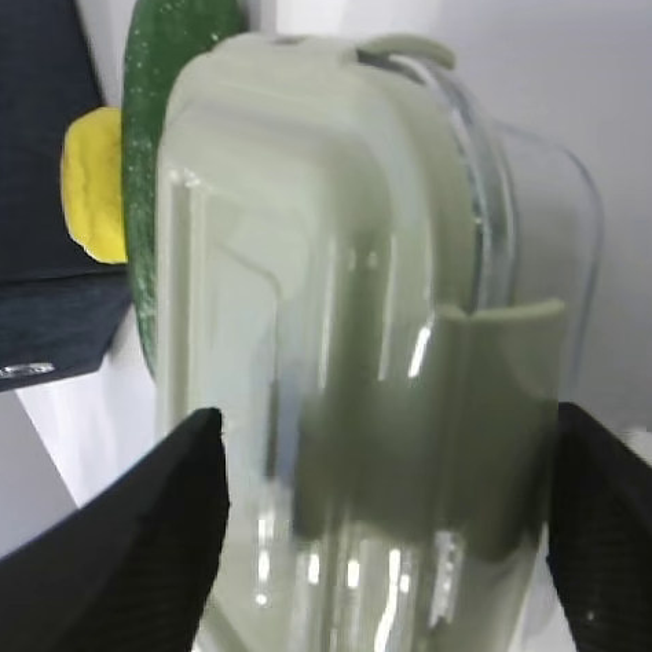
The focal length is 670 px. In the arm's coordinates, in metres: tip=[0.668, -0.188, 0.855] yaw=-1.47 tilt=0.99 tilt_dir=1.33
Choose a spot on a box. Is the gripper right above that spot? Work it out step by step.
Box: at (355, 348)
Where the gripper would land: (379, 438)
Gap right in the picture ≈ 0.013 m (measured in the arm's xy plane; from this camera angle, the point appears left of the landing spot)
Gap up in the picture ≈ 0.020 m
Picture right, in the arm's axes = (cos(yaw), sin(yaw)) = (cos(-1.47), sin(-1.47)) = (0.101, -0.995)
Picture up, in the arm's axes = (-sin(yaw), cos(yaw)) = (0.995, 0.101)
Move = gap right × picture right + gap up × picture up = 0.013 × (0.101, -0.995) + 0.020 × (0.995, 0.101) = (0.021, -0.011) m
Goal = tip + move = (0.668, -0.188) + (0.021, -0.011) = (0.689, -0.199) m
Length of the move = √(0.021² + (-0.011)²) = 0.024 m
Lined up (within 0.02 m)? 0.024 ≥ 0.02, so no
